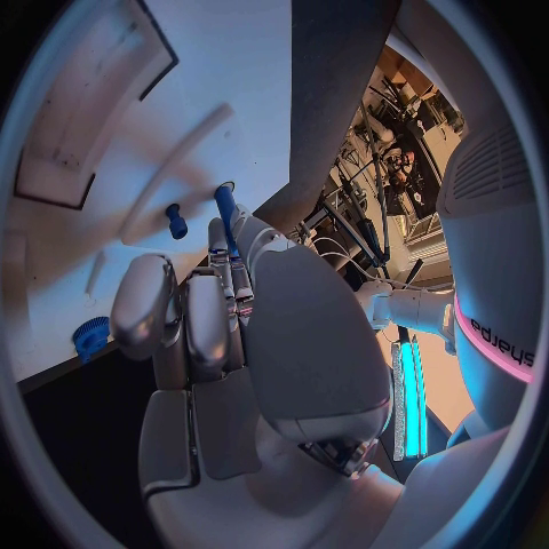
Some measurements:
Where in the image can you see a shorter blue peg? Answer: (174, 221)
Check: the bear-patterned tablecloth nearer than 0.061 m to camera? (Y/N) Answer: not in the image
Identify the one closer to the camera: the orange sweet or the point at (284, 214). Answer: no orange sweet visible
